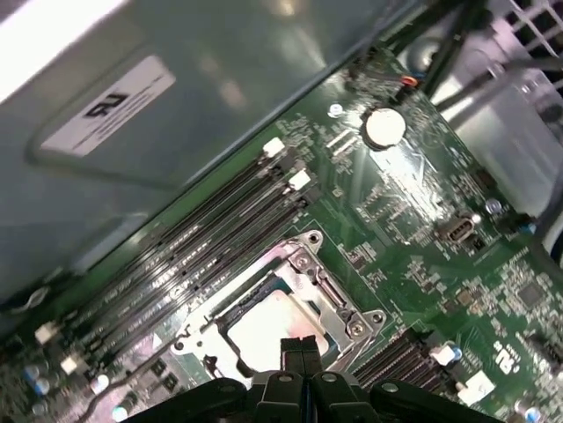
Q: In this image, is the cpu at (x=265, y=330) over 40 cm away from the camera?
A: nope
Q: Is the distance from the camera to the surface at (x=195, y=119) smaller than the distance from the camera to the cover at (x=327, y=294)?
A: yep
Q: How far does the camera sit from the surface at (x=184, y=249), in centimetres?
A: The camera is 19 cm from the surface at (x=184, y=249).
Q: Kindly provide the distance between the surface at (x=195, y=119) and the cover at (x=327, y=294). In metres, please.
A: About 0.11 m.
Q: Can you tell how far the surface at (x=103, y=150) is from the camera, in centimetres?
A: Looks like 9 cm.
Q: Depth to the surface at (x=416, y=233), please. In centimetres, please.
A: I'd say 19 cm.
